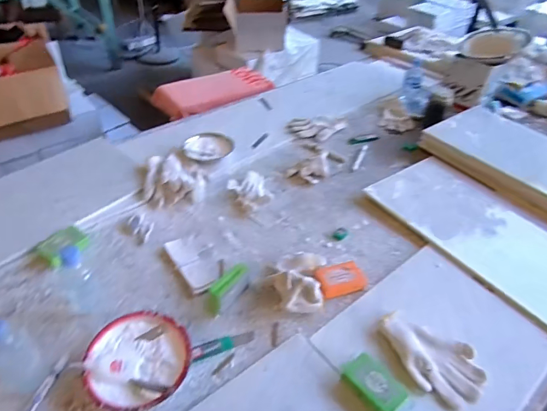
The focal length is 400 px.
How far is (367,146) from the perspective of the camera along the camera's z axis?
1.32 metres

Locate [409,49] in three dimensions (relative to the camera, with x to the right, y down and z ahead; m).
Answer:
(0.694, -0.806, 2.091)

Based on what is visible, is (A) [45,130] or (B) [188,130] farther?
(A) [45,130]

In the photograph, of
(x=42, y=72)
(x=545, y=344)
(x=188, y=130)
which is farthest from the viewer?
(x=42, y=72)

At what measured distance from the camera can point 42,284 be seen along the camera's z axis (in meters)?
0.83

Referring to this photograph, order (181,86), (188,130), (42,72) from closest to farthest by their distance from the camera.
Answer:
(188,130)
(42,72)
(181,86)

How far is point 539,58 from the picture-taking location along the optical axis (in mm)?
1858

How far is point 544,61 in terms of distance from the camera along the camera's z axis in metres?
1.85

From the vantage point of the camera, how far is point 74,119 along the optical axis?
1.82 metres

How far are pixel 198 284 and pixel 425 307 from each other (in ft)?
1.52

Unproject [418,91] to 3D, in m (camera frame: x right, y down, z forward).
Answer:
(0.564, -0.448, 1.603)

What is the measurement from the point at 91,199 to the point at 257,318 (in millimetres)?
630

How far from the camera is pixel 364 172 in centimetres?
123.6

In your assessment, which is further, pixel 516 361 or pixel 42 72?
pixel 42 72

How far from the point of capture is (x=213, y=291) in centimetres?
77.4

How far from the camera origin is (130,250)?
918 mm

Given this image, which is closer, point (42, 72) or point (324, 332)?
point (324, 332)

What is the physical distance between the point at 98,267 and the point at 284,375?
457mm

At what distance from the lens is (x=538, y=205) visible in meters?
1.15

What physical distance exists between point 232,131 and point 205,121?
0.12m

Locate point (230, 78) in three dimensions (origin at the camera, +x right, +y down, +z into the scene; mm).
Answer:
(-223, -647, 2020)

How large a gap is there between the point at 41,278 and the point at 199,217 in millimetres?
380

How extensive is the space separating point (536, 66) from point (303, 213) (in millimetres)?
1478
